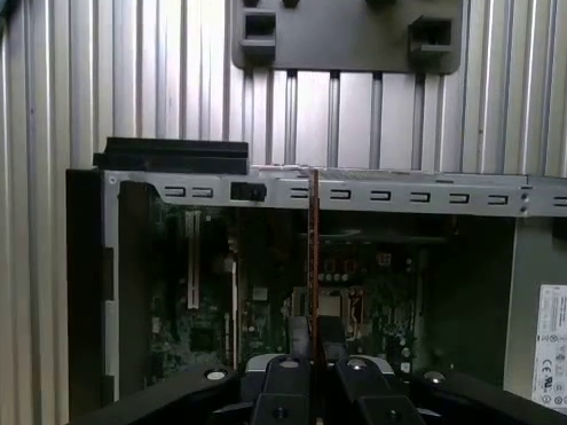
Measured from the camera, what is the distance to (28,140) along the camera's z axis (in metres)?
0.405

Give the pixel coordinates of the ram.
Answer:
[313,246]

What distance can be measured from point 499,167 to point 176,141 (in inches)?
11.91

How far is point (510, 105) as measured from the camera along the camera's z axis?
0.415 m

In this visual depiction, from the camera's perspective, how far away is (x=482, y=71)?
0.411m

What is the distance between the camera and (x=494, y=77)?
412 millimetres

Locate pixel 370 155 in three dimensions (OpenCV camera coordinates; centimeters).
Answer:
(8.0, -5.3, 41.7)

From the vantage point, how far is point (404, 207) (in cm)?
25.2

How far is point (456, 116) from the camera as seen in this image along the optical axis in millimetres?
415

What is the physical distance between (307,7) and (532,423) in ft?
1.240

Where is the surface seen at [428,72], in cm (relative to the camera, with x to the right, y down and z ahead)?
(13.3, -12.8, 40.9)

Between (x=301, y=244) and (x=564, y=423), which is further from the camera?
(x=301, y=244)

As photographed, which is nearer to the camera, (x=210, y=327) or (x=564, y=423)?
(x=564, y=423)

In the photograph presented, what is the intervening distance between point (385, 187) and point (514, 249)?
0.304 feet

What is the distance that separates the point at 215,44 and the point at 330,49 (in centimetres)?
10.3

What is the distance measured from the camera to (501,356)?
11.35 inches

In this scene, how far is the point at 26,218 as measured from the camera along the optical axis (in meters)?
0.411

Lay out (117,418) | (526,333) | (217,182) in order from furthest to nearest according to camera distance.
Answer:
1. (526,333)
2. (217,182)
3. (117,418)
